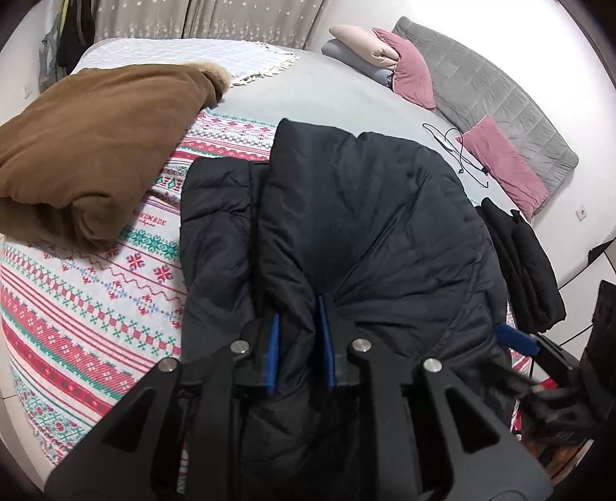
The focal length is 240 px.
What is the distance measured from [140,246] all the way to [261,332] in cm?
16.0

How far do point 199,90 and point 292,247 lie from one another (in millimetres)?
323

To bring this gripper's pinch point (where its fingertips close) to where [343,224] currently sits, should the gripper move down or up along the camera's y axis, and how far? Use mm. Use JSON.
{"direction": "up", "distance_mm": 47}

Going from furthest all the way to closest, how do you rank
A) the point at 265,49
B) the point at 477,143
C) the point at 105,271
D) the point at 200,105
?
the point at 477,143 > the point at 265,49 > the point at 200,105 > the point at 105,271

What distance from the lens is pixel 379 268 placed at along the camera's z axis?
14.4 centimetres

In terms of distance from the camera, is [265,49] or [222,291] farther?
[265,49]

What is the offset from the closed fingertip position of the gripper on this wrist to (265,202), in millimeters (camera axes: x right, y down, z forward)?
(-19, -58, 3)

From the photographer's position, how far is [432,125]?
3.143 feet

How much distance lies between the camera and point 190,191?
0.149 metres

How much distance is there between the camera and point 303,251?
0.125m

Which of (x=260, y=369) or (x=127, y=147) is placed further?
(x=127, y=147)

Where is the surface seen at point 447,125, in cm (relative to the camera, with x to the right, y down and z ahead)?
(95.0, -75.7, 116.5)

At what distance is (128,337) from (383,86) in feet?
4.988

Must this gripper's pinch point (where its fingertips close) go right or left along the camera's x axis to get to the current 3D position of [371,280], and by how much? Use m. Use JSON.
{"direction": "right", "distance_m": 0.045}

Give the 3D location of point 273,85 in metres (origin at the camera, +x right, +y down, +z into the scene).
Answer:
(-0.068, -0.410, 0.517)

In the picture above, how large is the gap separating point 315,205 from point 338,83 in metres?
0.851

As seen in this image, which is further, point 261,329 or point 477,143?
point 477,143

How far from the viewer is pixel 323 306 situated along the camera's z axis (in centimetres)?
9.7

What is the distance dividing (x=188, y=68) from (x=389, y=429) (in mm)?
431

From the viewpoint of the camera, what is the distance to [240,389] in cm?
6.2

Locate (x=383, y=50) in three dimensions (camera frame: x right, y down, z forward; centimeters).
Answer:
(48.2, -110.8, 96.0)

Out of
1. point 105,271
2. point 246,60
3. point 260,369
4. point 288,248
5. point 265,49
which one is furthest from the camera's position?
point 265,49

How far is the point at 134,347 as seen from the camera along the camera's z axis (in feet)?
0.428

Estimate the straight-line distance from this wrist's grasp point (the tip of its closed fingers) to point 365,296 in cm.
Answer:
4.2

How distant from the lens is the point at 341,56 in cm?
118.2

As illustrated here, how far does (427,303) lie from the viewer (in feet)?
0.462

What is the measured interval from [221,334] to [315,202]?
0.090 m
